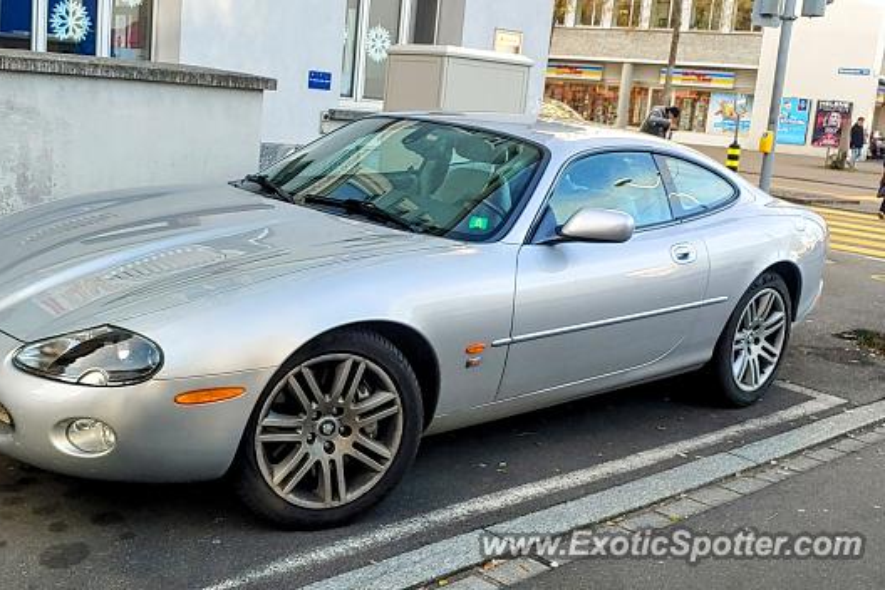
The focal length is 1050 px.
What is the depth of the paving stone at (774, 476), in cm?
467.2
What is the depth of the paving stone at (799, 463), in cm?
484.8
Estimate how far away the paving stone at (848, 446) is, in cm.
516.4
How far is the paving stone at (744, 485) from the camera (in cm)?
451.0
